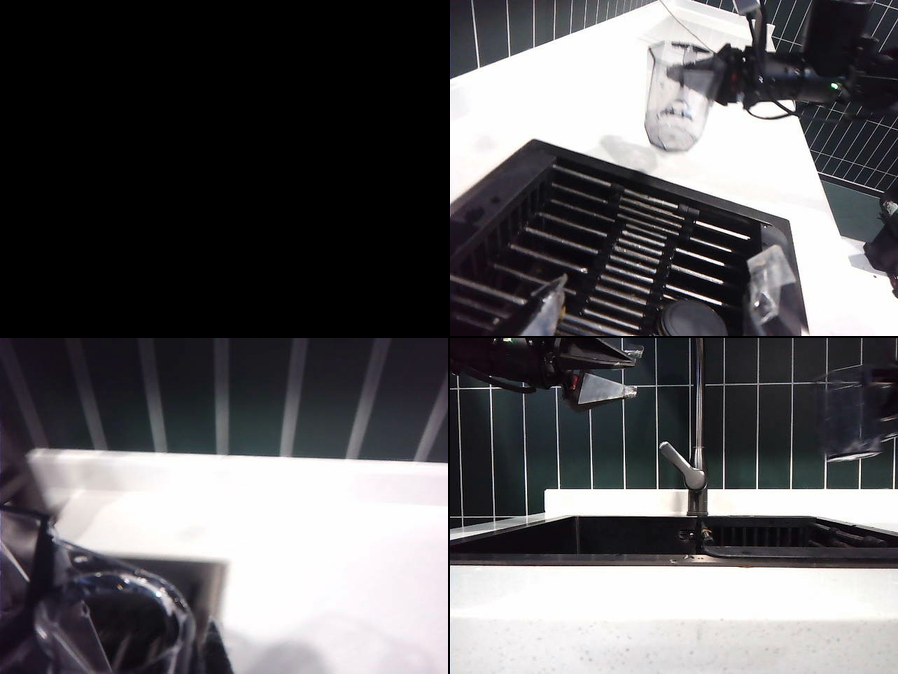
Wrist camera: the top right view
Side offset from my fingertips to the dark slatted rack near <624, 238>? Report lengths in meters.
It comes to 0.072 m to the left.
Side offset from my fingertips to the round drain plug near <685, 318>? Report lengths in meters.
It comes to 0.014 m to the right.
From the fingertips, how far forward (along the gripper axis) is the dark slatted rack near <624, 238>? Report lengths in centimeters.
Around 28.0 cm to go.
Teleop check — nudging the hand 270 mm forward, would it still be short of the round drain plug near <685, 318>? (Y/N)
N.
